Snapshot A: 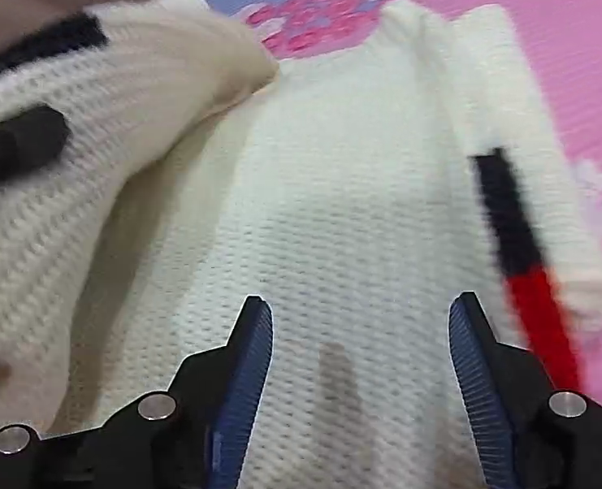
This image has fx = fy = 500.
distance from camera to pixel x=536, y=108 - 194 mm
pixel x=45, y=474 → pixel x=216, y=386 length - 37 mm
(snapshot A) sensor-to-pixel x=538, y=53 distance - 227 mm
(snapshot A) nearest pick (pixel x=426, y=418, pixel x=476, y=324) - pixel x=476, y=324
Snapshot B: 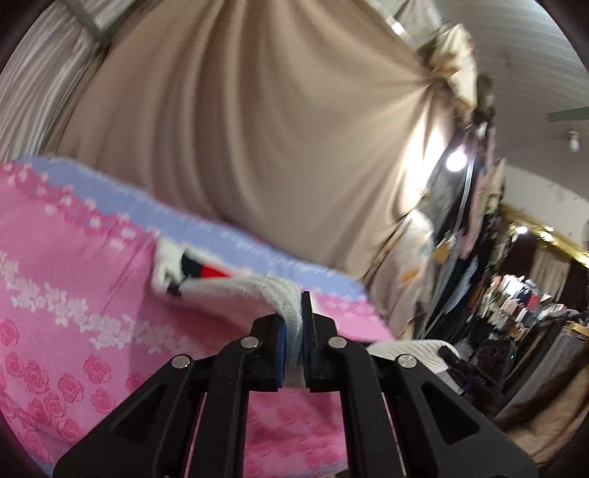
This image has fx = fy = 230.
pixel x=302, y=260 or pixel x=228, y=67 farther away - pixel x=302, y=260
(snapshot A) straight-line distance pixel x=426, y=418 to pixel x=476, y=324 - 57 mm
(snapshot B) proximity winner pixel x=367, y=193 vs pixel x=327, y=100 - pixel x=327, y=100
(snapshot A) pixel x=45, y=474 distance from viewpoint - 73 mm
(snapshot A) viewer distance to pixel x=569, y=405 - 74 mm
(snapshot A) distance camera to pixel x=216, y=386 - 92 mm
